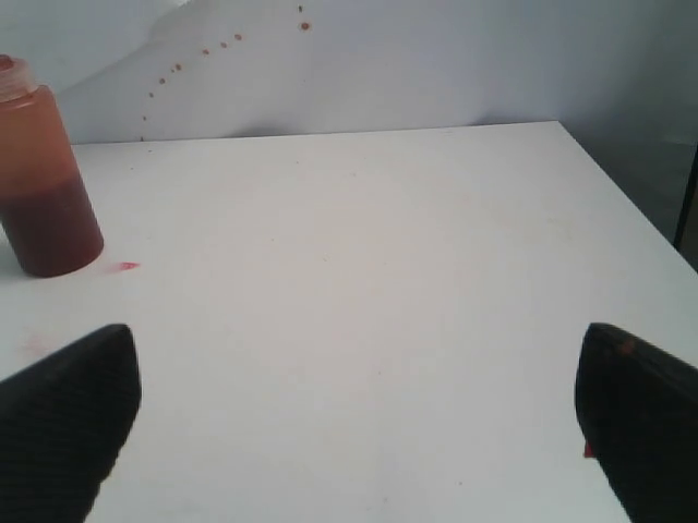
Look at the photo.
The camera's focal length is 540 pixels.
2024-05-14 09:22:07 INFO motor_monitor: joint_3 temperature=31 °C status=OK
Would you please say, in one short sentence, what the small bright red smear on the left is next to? The red smear is next to the base of the bottle.
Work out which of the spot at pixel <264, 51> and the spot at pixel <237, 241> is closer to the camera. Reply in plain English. Between the spot at pixel <264, 51> and the spot at pixel <237, 241>, the one more in the foreground is the spot at pixel <237, 241>.
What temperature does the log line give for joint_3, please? 31 °C
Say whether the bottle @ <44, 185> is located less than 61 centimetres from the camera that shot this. Yes.
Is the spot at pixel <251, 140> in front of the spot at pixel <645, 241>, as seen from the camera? No.
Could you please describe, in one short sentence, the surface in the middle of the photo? It is a flat, smooth white surface with a few small marks on it.
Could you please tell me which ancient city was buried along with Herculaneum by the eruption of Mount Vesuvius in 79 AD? Pompeii
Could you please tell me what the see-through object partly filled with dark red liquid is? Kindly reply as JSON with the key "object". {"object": "bottle"}
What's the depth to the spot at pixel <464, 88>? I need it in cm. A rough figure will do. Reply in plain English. The camera sees the spot at pixel <464, 88> at a depth of 71 centimetres.
